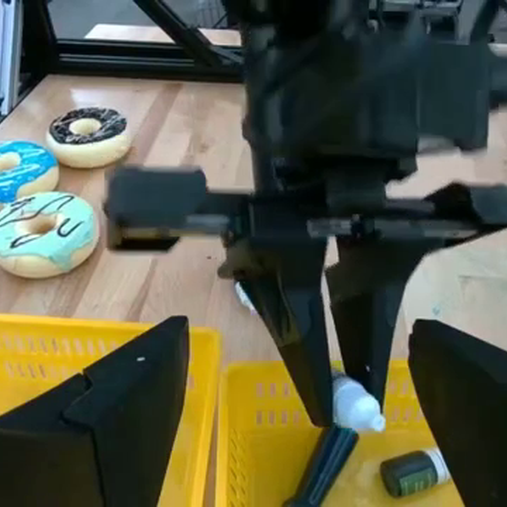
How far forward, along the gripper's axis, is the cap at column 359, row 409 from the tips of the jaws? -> 44 millimeters
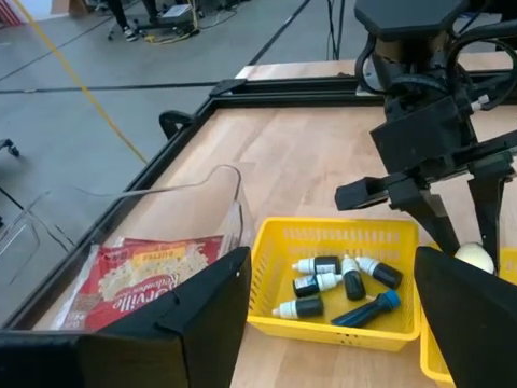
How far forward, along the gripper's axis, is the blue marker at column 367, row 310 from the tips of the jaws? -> 163 millimeters
